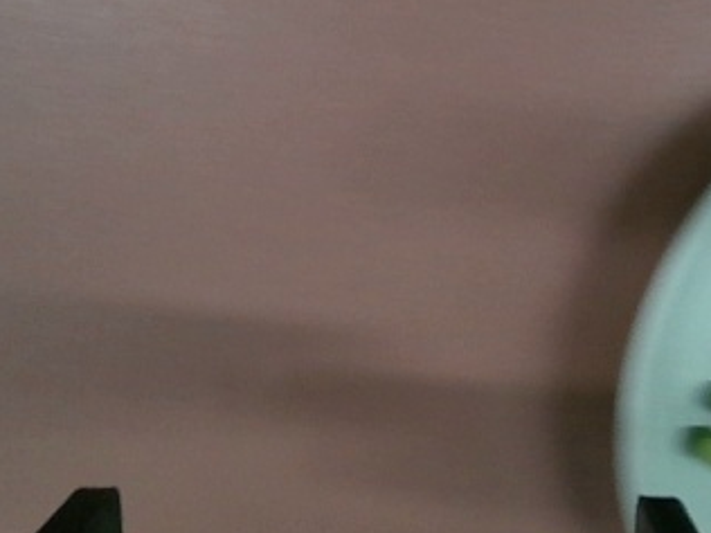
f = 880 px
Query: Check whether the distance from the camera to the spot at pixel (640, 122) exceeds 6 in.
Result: Yep.
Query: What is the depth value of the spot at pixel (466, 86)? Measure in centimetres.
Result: 22.5 cm.
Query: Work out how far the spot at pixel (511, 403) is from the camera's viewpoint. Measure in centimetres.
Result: 24.4 cm.
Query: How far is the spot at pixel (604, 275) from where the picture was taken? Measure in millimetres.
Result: 234 mm.
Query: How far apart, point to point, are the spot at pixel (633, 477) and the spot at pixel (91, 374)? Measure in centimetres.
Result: 14.8 cm.
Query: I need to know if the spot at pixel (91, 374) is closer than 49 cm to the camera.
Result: Yep.
